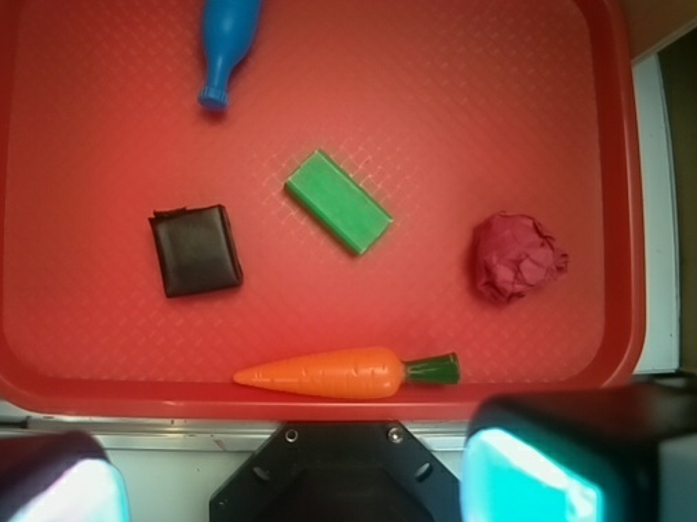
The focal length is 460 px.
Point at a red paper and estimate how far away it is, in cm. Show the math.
Location: (518, 256)
Edge pixels: (473, 280), (546, 231)
Size in the image = sqrt((546 - 473)^2 + (280 - 231)^2) = 88 px
True size ≈ 4.6 cm
Distance from the camera = focal length * true size / size in the image = 460 * 4.6 / 88 = 24.0 cm
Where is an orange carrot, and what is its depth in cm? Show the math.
Location: (340, 373)
Edge pixels: (236, 374), (462, 374)
Size in the image = 462 - 236 = 226 px
True size ≈ 12.4 cm
Distance from the camera = focal length * true size / size in the image = 460 * 12.4 / 226 = 25.2 cm
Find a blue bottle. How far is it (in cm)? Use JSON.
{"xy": [229, 19], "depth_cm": 24.8}
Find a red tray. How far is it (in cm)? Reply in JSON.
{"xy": [72, 108], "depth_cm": 26.6}
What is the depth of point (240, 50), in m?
0.25
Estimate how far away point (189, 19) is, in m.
0.27
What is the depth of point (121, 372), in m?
0.26
